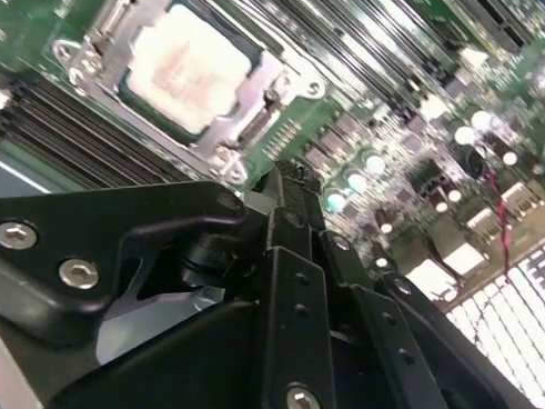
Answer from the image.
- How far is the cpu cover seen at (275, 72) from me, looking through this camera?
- 18.8 cm
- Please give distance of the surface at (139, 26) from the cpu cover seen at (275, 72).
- 5.8 cm
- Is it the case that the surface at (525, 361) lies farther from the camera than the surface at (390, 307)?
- yes
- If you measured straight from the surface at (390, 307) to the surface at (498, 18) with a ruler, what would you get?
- 13.7 cm
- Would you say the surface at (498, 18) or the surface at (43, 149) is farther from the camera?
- the surface at (43, 149)
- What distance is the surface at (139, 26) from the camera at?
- 17.6 cm
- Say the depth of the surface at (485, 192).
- 21.9 cm
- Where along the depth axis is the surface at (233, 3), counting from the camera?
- 17.6 cm
